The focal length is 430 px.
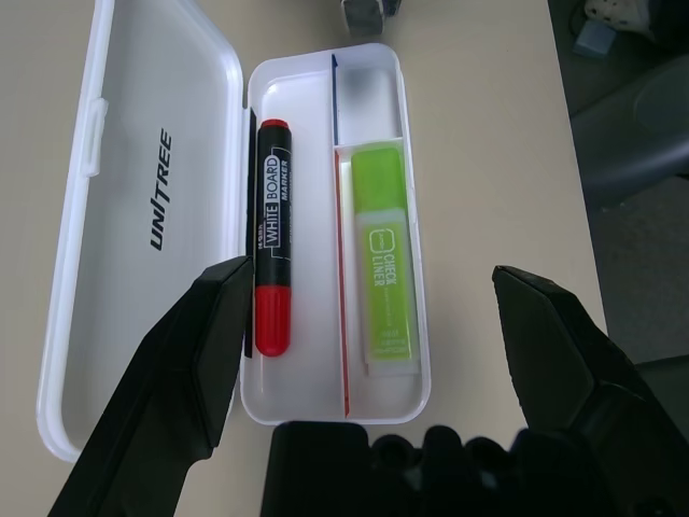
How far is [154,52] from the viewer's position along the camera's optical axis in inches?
7.22

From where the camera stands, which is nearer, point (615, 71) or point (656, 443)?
point (656, 443)

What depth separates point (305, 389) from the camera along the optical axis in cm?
20.0

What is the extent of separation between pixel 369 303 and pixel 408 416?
0.175 ft

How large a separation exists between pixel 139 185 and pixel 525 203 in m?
0.18

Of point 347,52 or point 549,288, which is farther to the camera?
point 347,52

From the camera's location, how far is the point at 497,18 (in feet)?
0.80

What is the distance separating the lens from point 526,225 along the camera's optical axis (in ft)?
0.68

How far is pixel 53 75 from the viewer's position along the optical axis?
0.29 m

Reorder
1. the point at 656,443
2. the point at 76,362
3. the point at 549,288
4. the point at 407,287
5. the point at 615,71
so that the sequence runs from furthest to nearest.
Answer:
the point at 615,71 → the point at 407,287 → the point at 76,362 → the point at 549,288 → the point at 656,443

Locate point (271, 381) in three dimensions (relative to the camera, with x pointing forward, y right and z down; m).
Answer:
(0.203, -0.035, 0.057)

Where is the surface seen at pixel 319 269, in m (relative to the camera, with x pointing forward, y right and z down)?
(0.216, -0.013, 0.004)

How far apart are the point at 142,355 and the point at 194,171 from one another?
0.444 ft

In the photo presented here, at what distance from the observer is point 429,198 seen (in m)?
0.22

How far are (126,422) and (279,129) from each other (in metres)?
0.18

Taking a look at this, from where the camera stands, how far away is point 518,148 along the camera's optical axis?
22.1 centimetres

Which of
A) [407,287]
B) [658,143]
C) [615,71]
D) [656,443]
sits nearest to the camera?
[656,443]

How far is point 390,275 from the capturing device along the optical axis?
0.20 m

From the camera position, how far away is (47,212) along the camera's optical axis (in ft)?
0.86

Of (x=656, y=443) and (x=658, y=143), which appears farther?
(x=658, y=143)

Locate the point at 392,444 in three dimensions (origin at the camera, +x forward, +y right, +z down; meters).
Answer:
(0.065, 0.007, 0.028)

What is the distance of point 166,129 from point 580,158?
36.7 centimetres

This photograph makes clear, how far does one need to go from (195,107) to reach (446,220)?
0.14 metres
